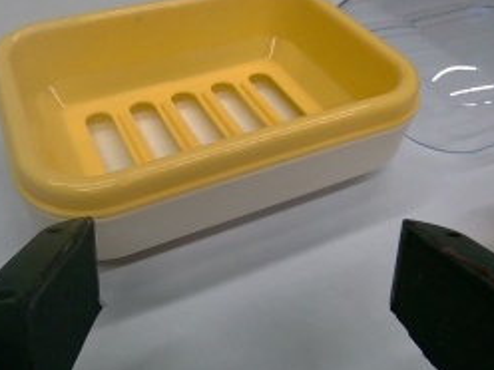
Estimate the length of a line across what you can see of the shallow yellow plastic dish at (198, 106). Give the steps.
True span ≈ 12.7 cm
Opposite edges: (11, 156), (403, 58)
Apparent span = sqrt((403 - 11)^2 + (156 - 58)^2) = 404 px
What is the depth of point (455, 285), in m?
0.077
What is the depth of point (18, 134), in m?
0.119
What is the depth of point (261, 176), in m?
0.124
